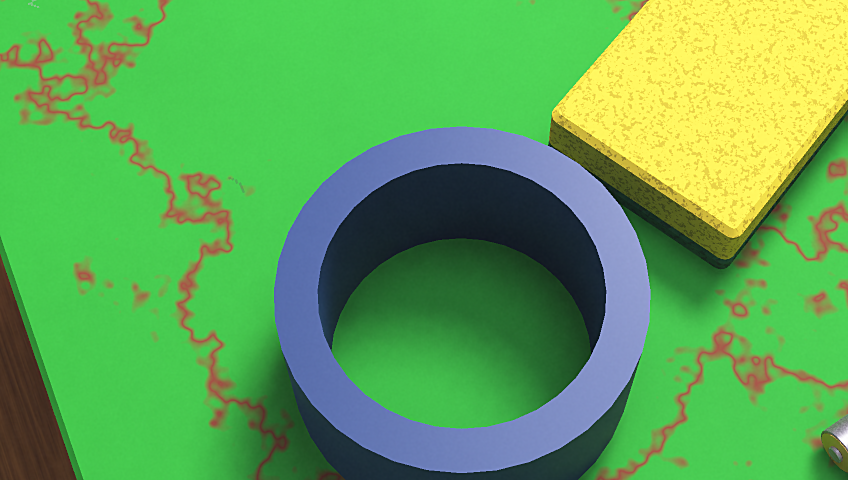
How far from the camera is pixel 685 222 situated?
1.458 ft

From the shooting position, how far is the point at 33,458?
47.60 inches

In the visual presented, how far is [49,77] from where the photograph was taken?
1.599 ft

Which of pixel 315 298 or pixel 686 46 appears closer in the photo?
pixel 315 298

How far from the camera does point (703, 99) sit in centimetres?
45.1

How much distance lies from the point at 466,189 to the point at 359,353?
0.06 m

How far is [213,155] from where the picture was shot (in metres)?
0.47

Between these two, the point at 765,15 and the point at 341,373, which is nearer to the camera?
the point at 341,373

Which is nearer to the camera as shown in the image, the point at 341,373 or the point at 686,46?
the point at 341,373

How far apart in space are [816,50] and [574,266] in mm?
102

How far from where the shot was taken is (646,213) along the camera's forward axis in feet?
1.50

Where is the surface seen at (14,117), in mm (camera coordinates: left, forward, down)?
(129, 481, -39)

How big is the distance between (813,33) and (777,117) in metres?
0.03

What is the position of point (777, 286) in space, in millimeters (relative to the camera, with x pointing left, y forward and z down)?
(-105, 452, 14)

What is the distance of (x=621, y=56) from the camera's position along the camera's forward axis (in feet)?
1.50

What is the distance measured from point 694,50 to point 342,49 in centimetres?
11.2

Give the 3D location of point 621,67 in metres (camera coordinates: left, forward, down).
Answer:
(-0.059, 0.456, -0.052)

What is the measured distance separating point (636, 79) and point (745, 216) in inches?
2.12

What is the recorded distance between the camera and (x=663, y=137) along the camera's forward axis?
17.55 inches

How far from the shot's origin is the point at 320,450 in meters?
0.43

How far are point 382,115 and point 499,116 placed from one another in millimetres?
37
